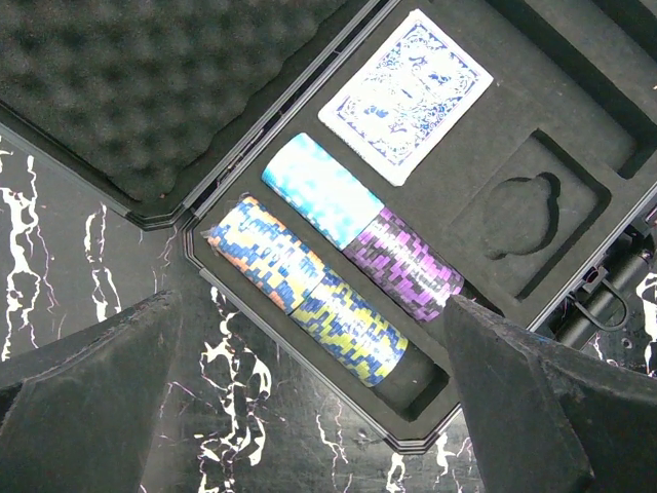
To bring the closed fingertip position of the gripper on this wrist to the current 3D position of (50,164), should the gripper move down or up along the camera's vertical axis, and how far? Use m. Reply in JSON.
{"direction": "up", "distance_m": 0.059}

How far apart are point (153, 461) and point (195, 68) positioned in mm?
275

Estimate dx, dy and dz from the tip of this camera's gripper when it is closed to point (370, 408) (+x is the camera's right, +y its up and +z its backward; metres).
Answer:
(0.032, -0.082, -0.129)

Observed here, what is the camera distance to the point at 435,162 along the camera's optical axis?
0.279 metres

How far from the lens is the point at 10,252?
0.318m

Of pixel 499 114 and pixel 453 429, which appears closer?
pixel 499 114

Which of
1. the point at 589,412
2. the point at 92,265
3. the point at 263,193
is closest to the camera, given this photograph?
the point at 589,412

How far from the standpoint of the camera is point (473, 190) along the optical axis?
11.02 inches

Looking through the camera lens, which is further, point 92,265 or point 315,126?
point 92,265

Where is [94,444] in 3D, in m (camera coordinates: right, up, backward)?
(-0.049, -0.042, -0.091)

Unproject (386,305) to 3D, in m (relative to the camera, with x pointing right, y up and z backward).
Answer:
(0.036, -0.037, -0.277)

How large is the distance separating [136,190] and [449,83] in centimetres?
20.1

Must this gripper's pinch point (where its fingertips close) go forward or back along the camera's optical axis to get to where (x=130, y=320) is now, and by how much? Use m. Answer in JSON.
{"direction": "back", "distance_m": 0.038}

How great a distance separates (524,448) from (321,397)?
24.8 cm

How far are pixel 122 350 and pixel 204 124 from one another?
19.5 centimetres

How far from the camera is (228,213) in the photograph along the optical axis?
0.270m

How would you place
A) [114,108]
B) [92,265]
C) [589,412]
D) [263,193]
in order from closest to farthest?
[589,412]
[114,108]
[263,193]
[92,265]

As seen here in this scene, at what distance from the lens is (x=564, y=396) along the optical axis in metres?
0.079

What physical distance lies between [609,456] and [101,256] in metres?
0.330

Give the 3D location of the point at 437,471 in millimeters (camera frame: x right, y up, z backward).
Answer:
(82, -168, -330)

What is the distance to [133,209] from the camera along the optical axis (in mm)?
255

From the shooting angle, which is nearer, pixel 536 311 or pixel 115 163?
pixel 115 163

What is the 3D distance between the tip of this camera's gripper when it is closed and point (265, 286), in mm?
119

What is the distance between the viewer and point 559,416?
0.081 metres

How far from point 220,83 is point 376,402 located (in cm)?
21.7

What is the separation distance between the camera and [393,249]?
10.26 inches

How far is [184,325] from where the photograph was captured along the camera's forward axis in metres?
0.323
